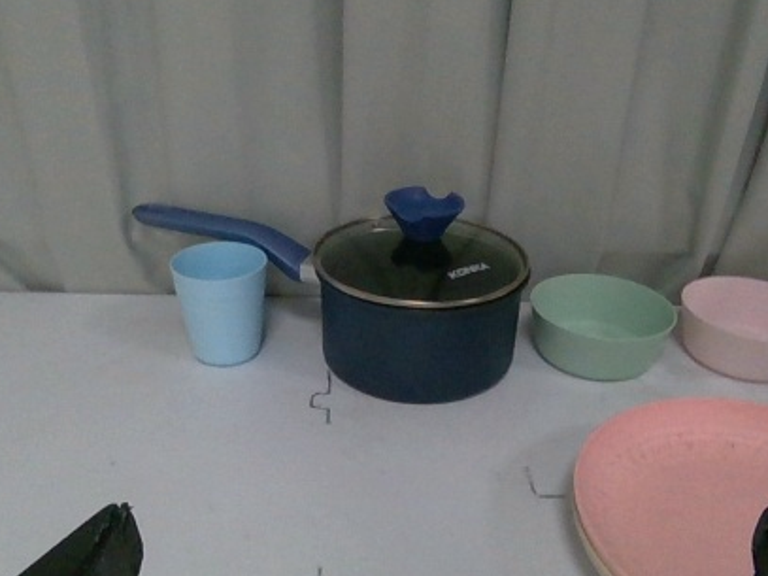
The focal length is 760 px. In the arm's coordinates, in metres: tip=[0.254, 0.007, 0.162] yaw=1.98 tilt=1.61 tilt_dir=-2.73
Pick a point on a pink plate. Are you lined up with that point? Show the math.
Pink plate: at (740, 501)
Spot straight below the gripper: below the picture
Offset right in the picture ≈ 0.239 m
Offset up in the picture ≈ 0.297 m
Picture right, in the arm's axes = (cos(yaw), sin(yaw)) = (cos(1.98), sin(1.98)) = (-0.398, 0.917)
Picture up, in the arm's axes = (-sin(yaw), cos(yaw)) = (-0.917, -0.398)
Move = offset right × picture right + offset up × picture up = 0.239 × (-0.398, 0.917) + 0.297 × (-0.917, -0.398) = (-0.367, 0.101) m
Target = tip + move = (0.254, 0.007) + (-0.367, 0.101) = (-0.113, 0.108) m
Length of the move = √((-0.367)² + 0.101²) = 0.381 m
Lined up (within 0.02 m)? 0.381 ≥ 0.02, so no
